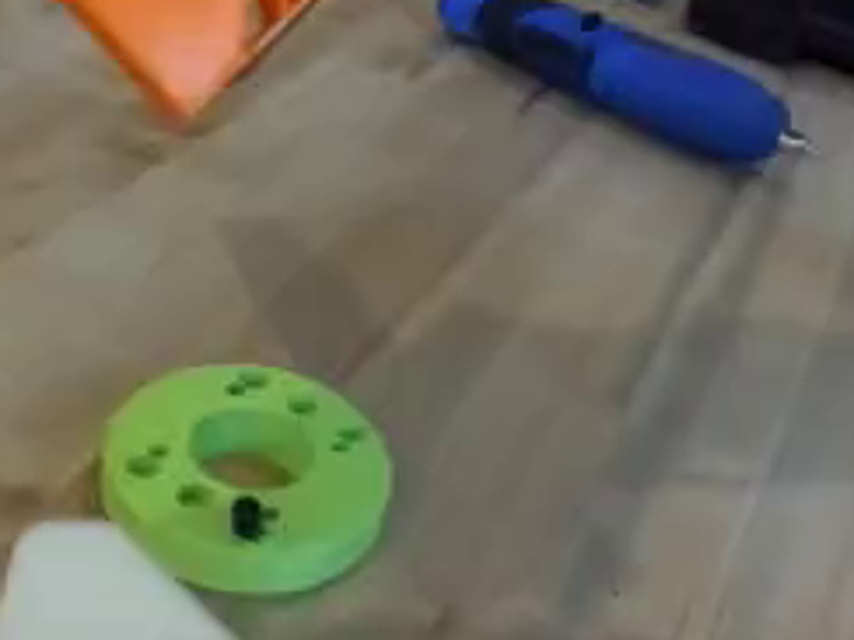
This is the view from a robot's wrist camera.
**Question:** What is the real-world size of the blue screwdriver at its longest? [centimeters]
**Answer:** 21.5 cm

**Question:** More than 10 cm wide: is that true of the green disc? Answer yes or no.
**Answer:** No

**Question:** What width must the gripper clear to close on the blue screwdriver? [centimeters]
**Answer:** 4.3 cm

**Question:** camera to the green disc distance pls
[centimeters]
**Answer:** 40.7 cm

